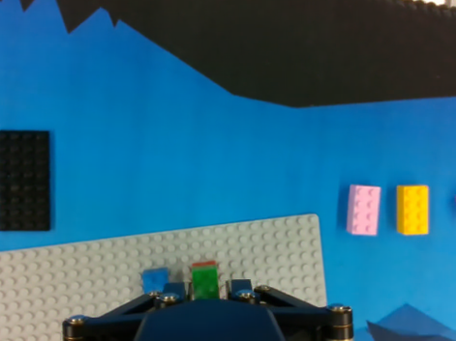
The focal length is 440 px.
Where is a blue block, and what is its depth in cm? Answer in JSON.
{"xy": [155, 277], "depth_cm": 28.2}
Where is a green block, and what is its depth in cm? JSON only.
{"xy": [204, 274], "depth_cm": 27.9}
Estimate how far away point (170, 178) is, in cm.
28.7
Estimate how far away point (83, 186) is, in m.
0.28
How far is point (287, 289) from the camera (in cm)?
29.1
